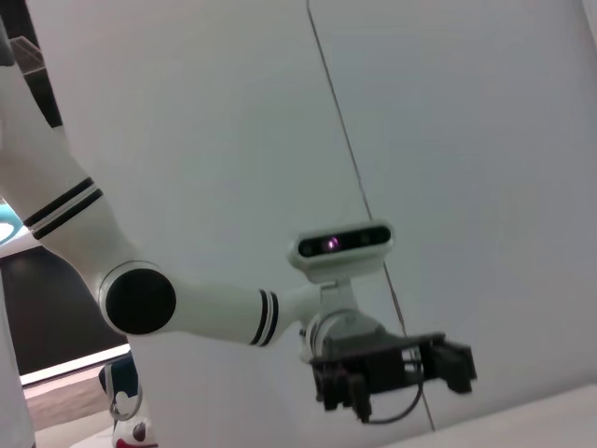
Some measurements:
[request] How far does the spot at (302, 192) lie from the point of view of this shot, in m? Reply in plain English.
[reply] Its depth is about 0.87 m.
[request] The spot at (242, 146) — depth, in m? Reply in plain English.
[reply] 0.86 m.
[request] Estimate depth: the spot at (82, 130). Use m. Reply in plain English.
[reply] 0.84 m.
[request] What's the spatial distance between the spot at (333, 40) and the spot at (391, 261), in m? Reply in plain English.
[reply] It's about 0.35 m.
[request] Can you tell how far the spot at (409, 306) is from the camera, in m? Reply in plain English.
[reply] Roughly 0.88 m from the viewpoint.
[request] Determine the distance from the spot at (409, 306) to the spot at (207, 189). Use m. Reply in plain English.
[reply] It's about 0.36 m.
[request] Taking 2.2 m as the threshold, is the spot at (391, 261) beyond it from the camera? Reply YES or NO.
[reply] NO
